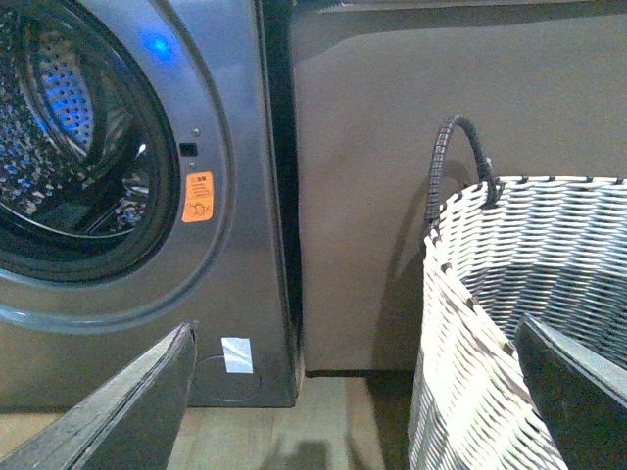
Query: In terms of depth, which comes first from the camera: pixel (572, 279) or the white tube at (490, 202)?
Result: not in view
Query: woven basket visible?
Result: yep
